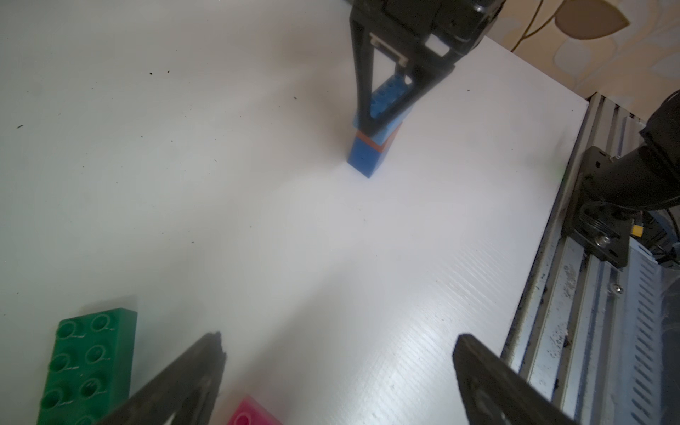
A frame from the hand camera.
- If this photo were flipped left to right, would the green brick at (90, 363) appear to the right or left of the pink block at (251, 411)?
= right
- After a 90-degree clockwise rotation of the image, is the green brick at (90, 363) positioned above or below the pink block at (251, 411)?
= above
